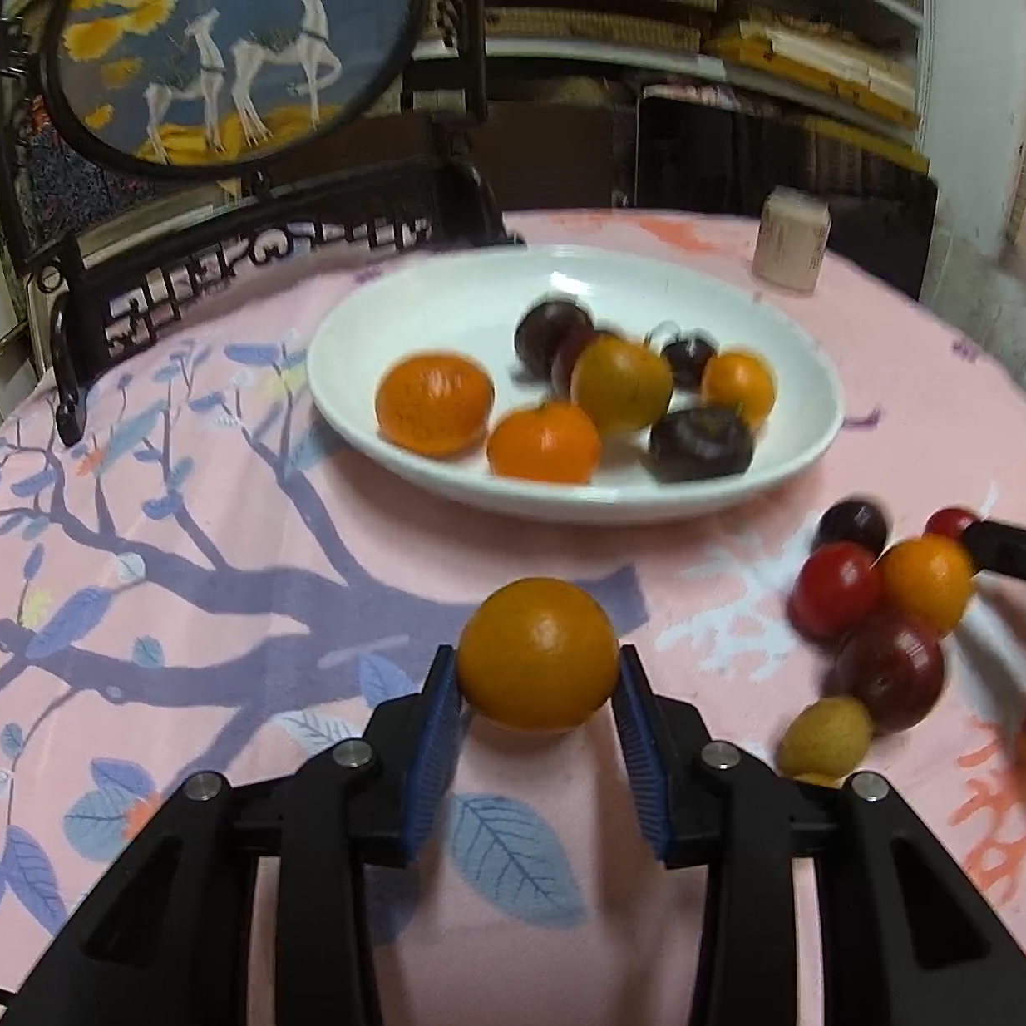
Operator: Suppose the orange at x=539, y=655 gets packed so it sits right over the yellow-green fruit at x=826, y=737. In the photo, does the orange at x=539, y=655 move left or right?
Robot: right
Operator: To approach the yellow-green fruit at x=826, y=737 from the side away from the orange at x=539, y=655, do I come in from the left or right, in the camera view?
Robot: right
